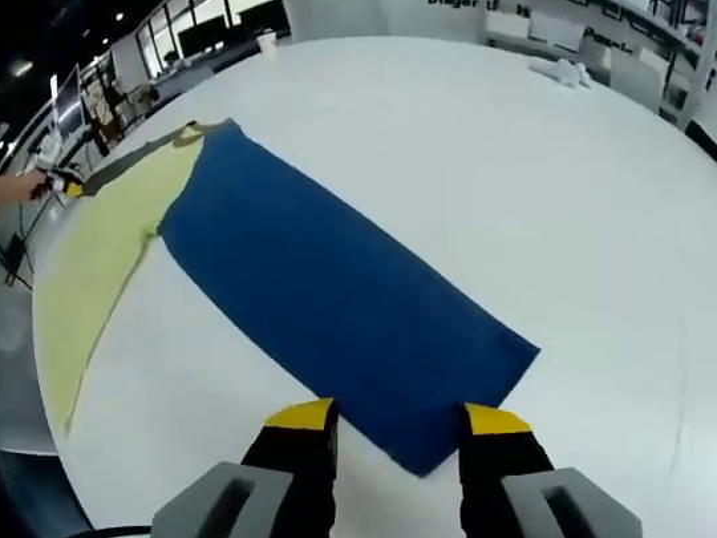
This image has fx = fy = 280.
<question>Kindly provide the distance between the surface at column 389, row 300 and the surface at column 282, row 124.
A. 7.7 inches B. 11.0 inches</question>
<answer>B</answer>
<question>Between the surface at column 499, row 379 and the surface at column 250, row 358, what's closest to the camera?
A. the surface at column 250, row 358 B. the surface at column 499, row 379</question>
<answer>B</answer>
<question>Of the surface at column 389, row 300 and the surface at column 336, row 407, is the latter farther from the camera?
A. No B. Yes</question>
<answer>A</answer>
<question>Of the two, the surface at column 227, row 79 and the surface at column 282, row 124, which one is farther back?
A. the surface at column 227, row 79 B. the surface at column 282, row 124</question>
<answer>A</answer>
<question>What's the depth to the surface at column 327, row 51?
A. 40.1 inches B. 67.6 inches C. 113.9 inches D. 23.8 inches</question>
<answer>D</answer>
